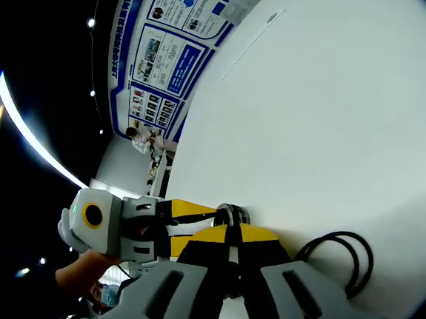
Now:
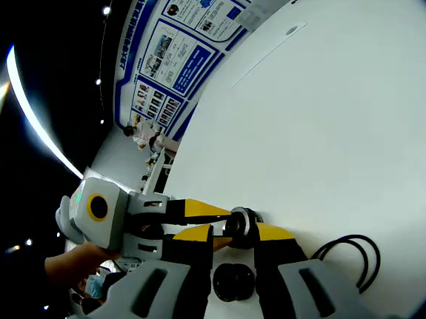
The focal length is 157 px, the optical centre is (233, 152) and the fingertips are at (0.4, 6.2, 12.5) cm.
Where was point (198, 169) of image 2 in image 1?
[194, 169]
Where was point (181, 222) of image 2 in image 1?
[171, 222]
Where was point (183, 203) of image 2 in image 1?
[170, 203]
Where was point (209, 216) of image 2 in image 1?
[195, 215]
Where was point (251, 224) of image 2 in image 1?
[235, 221]
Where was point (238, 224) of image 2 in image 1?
[223, 221]
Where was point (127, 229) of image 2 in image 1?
[123, 233]
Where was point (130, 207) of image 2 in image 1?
[124, 212]
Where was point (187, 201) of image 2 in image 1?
[174, 202]
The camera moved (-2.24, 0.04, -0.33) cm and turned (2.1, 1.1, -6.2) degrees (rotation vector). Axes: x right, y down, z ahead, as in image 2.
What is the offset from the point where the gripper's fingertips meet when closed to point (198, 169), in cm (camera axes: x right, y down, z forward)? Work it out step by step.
In image 1: (194, 169)
Lens distortion: small
Corrected for the turn = (194, 169) rotated by (-2.1, -1.1, 6.2) degrees = (189, 170)
Disparity in x = 189 - 198 = -9 px, too small to triangulate
Depth ≈ 35.9 cm
Right of the camera ≈ -8.1 cm
Down from the camera ≈ 4.2 cm
Offset = (right, down, depth) - fingertips = (-8.1, 4.2, 35.9) - (0.4, 6.2, 12.5) = (-8.5, -2.0, 23.4) cm
Between the fingers? no
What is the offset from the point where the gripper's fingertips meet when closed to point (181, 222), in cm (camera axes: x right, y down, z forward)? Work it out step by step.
In image 1: (171, 222)
Lens distortion: too large to triangulate
Depth ≈ 14.5 cm
Right of the camera ≈ -5.4 cm
Down from the camera ≈ 7.3 cm
Offset = (right, down, depth) - fingertips = (-5.4, 7.3, 14.5) - (0.4, 6.2, 12.5) = (-5.8, 1.1, 2.0) cm
Between the fingers? no
